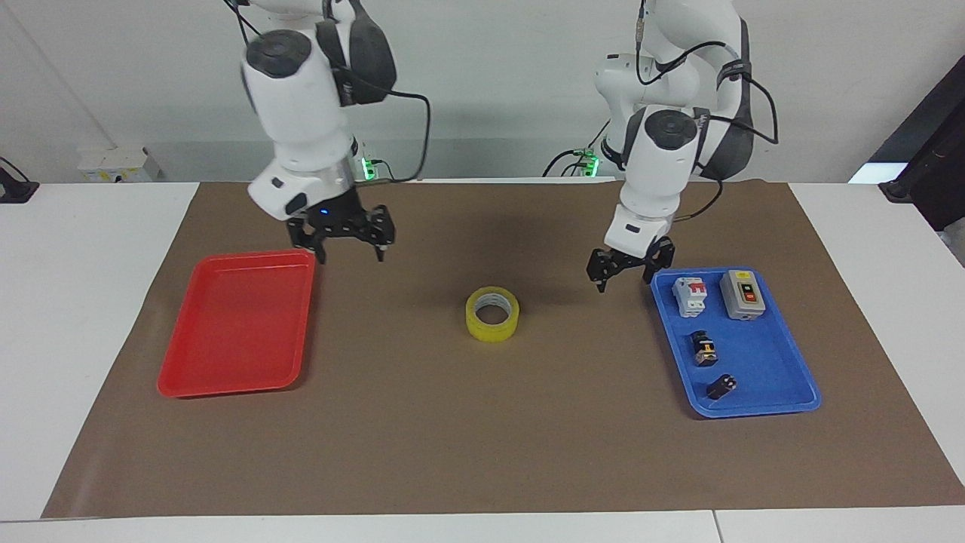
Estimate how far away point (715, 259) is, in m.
1.105
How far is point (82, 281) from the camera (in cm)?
103.3
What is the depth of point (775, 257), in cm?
111.5
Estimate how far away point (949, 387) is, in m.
0.945
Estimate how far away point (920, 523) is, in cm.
79.2
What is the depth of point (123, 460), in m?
0.815
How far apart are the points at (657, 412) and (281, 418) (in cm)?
71.1
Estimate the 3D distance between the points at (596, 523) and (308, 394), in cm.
57.1
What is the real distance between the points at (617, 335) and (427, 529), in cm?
52.4
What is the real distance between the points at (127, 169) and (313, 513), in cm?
176.2
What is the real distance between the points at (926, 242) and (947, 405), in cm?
46.9
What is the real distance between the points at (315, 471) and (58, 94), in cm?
176.4
